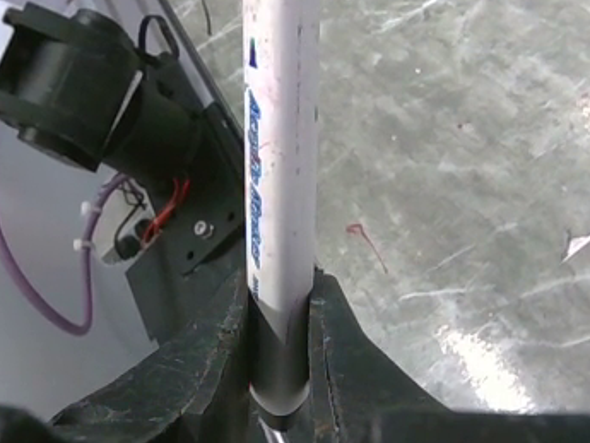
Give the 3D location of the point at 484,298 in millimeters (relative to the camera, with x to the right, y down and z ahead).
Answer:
(94, 38, 333)

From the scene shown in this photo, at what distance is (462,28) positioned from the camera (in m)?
0.40

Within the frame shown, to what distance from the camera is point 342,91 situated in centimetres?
43.5

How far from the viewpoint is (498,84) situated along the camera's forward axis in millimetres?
367

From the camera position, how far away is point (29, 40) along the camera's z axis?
38.8 cm

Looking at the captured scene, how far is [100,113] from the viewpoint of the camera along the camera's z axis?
0.40 meters

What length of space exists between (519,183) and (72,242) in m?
0.37

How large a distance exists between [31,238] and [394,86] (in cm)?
35.6

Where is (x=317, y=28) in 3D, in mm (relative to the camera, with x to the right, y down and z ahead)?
(4, -32, 109)

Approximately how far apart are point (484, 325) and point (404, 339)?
0.04 metres

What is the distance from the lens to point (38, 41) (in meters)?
0.39

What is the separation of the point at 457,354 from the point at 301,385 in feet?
0.71

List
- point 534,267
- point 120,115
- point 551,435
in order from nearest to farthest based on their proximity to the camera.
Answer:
point 551,435 < point 534,267 < point 120,115

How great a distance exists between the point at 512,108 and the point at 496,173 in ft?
0.12

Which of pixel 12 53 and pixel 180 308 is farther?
pixel 180 308

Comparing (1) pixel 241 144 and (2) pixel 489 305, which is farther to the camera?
(1) pixel 241 144

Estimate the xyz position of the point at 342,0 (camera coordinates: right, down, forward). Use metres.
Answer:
(0.033, -0.153, 0.462)

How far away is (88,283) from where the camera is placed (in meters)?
0.52

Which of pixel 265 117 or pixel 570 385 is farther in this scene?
pixel 570 385

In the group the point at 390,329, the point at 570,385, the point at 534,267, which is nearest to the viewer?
the point at 570,385

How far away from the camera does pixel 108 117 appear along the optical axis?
0.41m

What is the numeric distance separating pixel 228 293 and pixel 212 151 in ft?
1.17

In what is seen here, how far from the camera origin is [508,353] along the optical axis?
1.041ft
